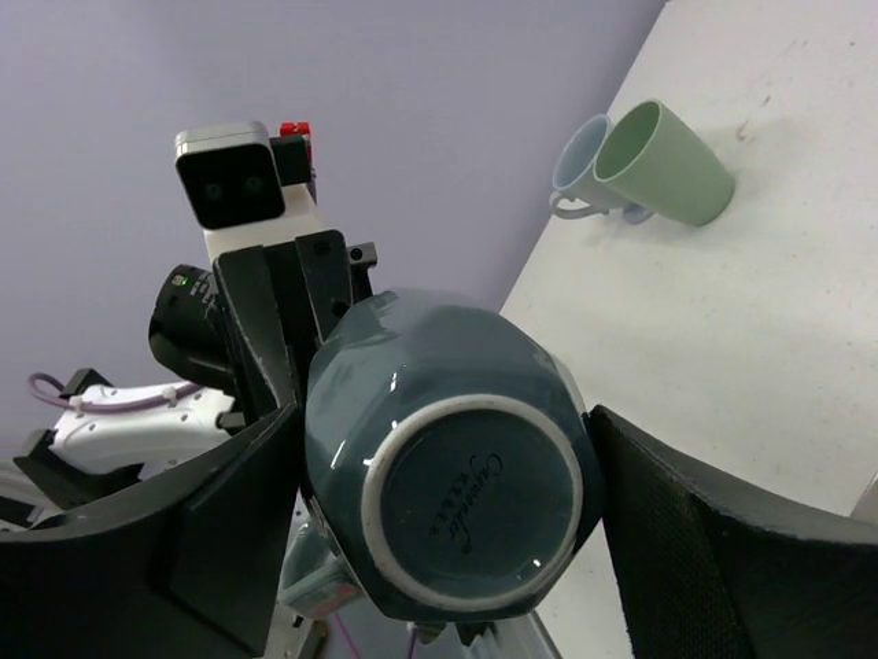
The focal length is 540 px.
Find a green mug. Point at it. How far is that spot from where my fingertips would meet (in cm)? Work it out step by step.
Where the fingertips would meet: pixel (444, 403), depth ≈ 14.9 cm
Green mug: pixel (653, 161), depth ≈ 43.1 cm
Forward = object depth − fingertip depth = 43.1 − 14.9 = 28.2 cm
Right of the fingertips ≈ 16.5 cm
Down from the fingertips ≈ -16.0 cm
Distance = √(forward² + right² + down²) = √(28.2² + 16.5² + (-16.0)²) = 36.4 cm
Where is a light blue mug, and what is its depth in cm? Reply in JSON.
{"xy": [574, 181], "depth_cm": 53.8}
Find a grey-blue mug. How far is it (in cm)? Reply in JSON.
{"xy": [456, 497], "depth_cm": 10.2}
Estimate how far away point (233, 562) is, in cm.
9.1
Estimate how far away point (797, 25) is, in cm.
48.7
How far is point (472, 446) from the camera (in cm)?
10.1
